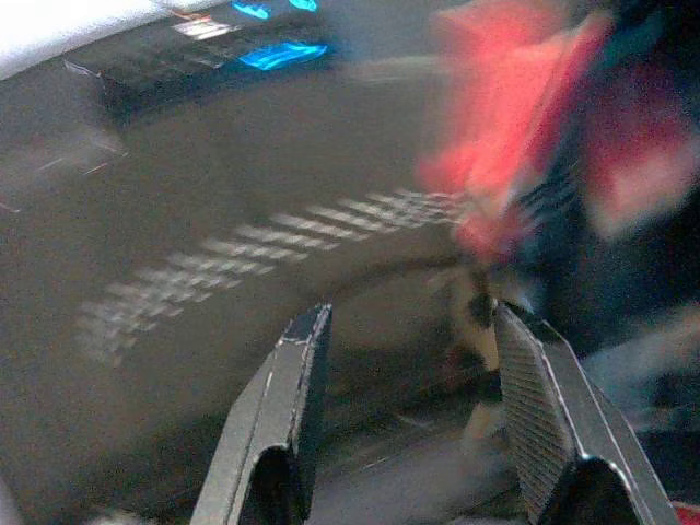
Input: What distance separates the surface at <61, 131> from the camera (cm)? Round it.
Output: About 26 cm.
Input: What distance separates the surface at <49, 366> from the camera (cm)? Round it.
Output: About 28 cm.
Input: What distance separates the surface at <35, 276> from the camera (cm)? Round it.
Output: About 27 cm.
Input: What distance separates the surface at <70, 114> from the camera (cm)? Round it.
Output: About 26 cm.
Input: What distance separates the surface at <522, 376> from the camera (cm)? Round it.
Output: About 9 cm.
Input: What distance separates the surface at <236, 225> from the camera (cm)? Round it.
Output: About 29 cm.
